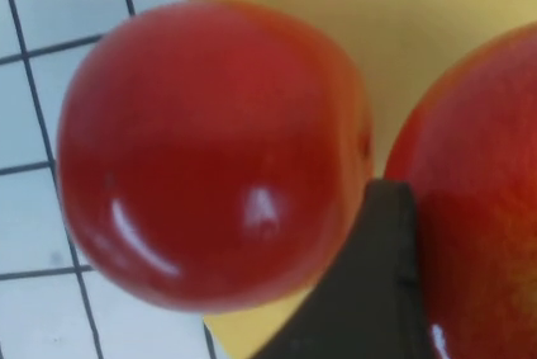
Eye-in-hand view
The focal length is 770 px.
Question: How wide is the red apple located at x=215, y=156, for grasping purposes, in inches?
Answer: 2.9

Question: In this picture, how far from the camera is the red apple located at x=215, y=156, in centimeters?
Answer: 16.4

